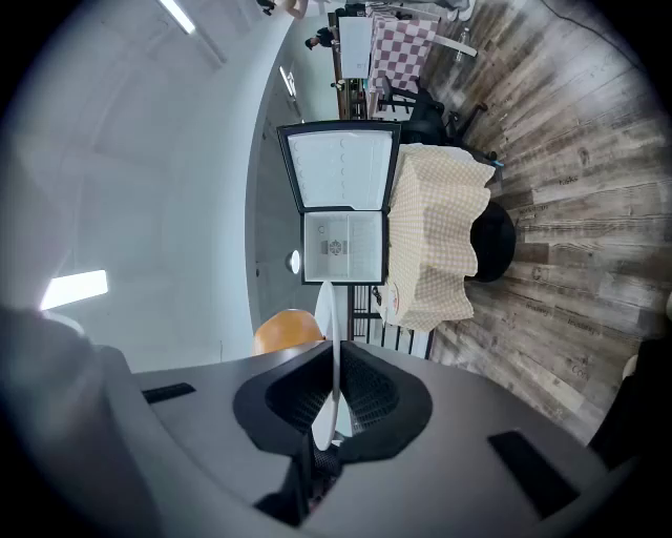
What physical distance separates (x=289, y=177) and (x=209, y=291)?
6.428 ft

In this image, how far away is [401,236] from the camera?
2.117ft

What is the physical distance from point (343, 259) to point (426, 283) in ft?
2.030

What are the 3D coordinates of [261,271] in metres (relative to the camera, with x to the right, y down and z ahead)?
(-1.650, 0.118, 3.313)

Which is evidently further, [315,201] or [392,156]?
[315,201]

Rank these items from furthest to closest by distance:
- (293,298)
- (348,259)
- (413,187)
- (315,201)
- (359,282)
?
(293,298) > (348,259) > (359,282) > (315,201) > (413,187)

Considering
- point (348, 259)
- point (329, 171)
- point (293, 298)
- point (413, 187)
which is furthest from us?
point (293, 298)

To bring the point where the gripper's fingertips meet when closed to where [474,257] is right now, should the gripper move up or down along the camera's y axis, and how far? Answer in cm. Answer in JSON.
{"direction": "up", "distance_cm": 7.9}

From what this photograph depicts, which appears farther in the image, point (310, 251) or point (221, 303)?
point (221, 303)

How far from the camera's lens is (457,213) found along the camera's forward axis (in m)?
0.425

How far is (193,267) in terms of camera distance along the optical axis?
1.716 m

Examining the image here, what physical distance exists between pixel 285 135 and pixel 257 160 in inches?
68.66

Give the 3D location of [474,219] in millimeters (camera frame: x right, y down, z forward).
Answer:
(456, -157, 421)

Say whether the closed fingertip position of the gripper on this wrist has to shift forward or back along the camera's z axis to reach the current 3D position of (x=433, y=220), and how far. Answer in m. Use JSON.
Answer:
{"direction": "forward", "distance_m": 0.334}

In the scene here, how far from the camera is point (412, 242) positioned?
0.532 m

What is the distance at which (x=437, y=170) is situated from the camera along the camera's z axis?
450mm

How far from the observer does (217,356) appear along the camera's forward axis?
183.2cm

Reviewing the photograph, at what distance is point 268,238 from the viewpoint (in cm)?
346.1

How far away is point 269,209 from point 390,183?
344.8cm

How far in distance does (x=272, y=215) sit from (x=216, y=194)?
75.74 inches

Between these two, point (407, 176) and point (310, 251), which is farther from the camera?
point (310, 251)

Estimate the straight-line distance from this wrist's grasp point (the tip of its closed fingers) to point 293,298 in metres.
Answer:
4.347

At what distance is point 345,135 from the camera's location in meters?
0.477

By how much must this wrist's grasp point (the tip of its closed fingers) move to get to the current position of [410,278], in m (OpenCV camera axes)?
(0.277, -0.006, 0.448)

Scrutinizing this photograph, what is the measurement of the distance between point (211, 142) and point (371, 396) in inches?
117.21

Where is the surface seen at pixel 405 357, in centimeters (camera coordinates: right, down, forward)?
(4.0, 5.3, 8.0)

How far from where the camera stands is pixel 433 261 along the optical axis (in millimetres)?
447
